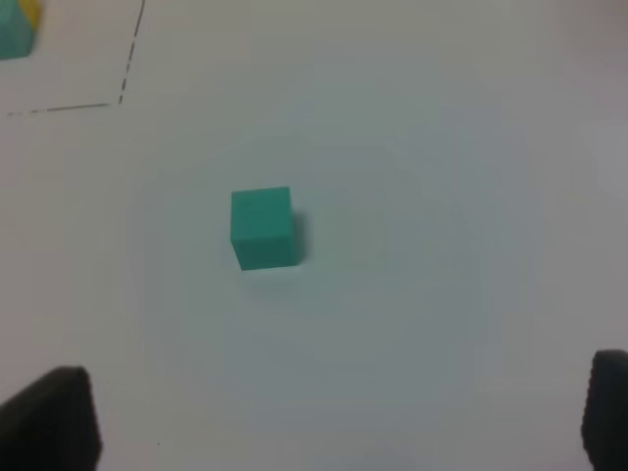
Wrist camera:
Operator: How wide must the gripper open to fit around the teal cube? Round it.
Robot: about 4 cm
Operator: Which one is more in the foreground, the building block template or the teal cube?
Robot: the teal cube
